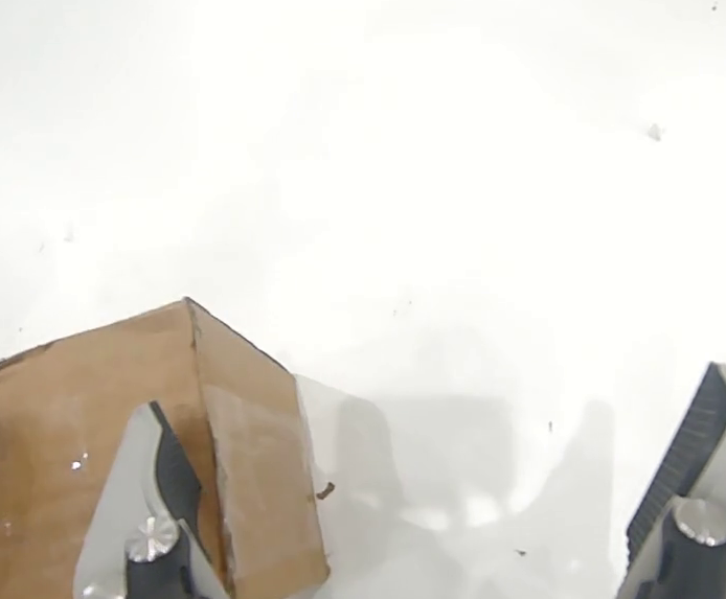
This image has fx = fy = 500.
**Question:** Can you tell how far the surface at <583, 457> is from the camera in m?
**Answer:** 0.171 meters

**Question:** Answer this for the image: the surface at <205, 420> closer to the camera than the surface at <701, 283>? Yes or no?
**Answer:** Yes

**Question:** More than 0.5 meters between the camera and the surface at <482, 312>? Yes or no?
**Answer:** No

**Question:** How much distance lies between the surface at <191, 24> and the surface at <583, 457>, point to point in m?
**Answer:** 0.299 meters

